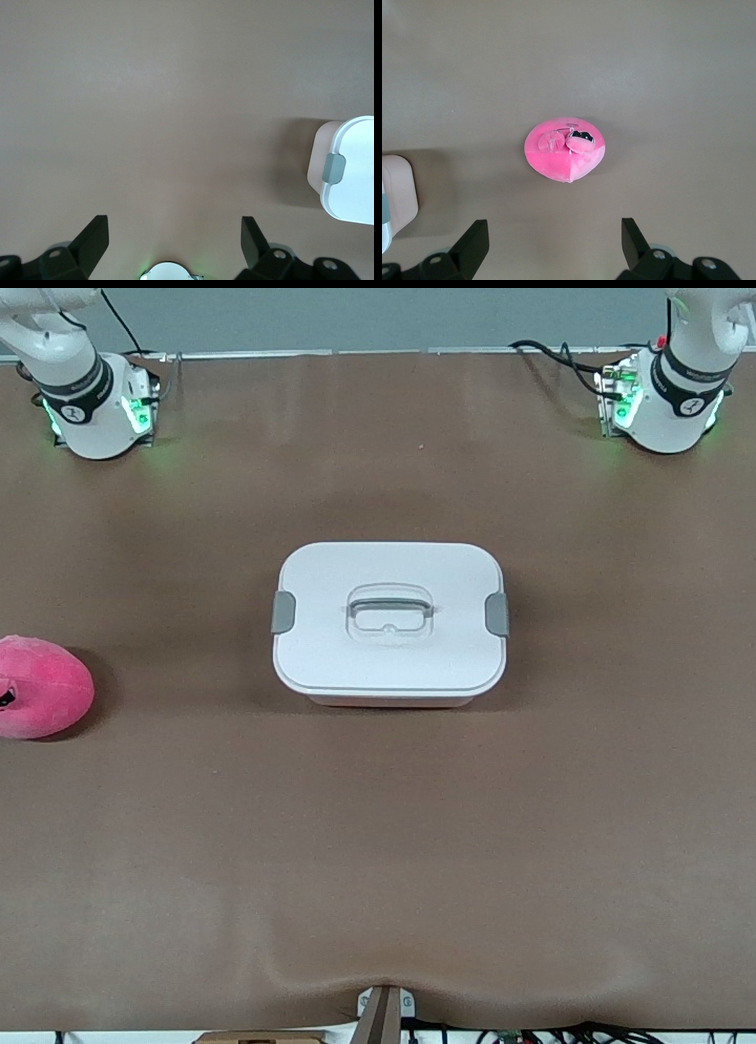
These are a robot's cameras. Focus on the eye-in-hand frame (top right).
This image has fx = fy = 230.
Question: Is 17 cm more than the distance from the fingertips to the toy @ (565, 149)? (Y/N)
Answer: N.

